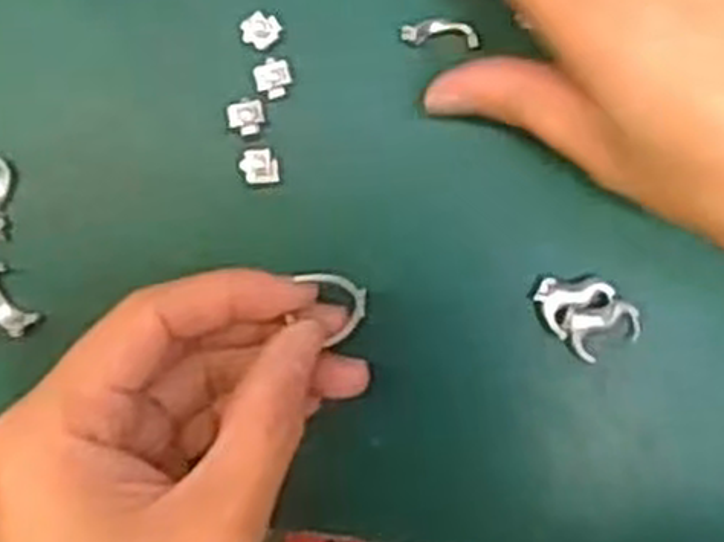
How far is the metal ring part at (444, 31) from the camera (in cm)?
31.3
